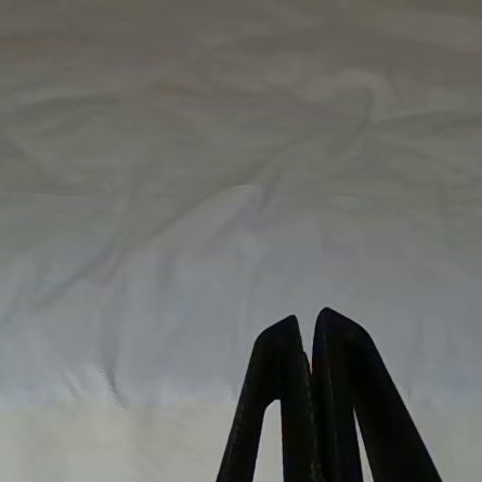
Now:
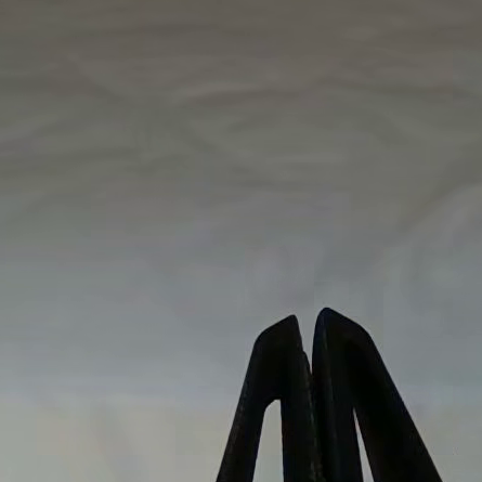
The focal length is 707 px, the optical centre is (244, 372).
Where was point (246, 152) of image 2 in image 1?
[49, 157]
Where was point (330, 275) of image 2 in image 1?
[80, 280]
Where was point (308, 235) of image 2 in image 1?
[74, 239]
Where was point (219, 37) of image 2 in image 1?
[71, 44]
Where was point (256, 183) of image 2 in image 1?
[45, 188]
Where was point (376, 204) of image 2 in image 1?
[150, 207]
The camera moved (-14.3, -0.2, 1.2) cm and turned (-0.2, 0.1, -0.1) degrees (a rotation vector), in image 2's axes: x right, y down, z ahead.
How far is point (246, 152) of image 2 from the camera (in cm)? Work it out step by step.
In image 1: (49, 157)
Lens distortion: small
Corrected for the turn = (49, 157) rotated by (0.2, -0.1, 0.1) degrees = (48, 154)
Parallax in x = 48 - 246 = -198 px
Pixels from centre = 48 - 244 = -196 px
Depth = (focal length × move right - pixels from centre × move ahead) / parallax = (707 × (-14.3) - (-196) × 1.2) / (-198) = (-10110.1 - (-235.2)) / (-198) = -9874.9 / (-198) = 49.9 cm
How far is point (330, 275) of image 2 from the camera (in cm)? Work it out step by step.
In image 1: (80, 280)
Lens distortion: small
Corrected for the turn = (80, 280) rotated by (0.2, -0.1, 0.1) degrees = (79, 277)
Parallax in x = 79 - 330 = -251 px
Pixels from centre = 79 - 244 = -165 px
Depth = (focal length × move right - pixels from centre × move ahead) / parallax = (707 × (-14.3) - (-165) × 1.2) / (-251) = (-10110.1 - (-198)) / (-251) = -9912.1 / (-251) = 39.5 cm
